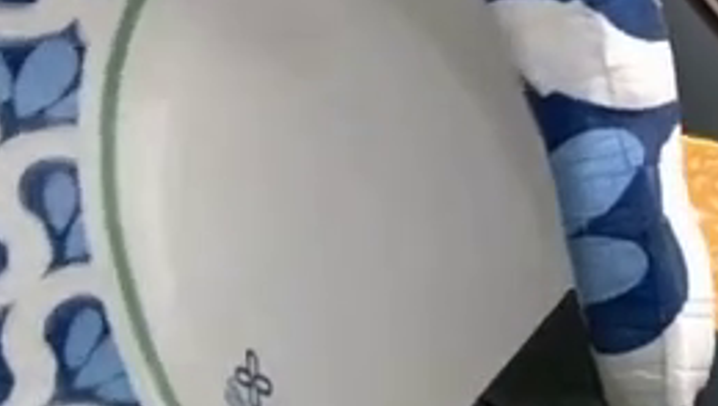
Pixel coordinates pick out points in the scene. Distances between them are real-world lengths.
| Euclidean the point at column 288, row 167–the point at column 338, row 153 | 1 cm. |
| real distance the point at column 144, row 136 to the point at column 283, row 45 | 3 cm. |
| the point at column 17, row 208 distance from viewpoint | 17 cm. |
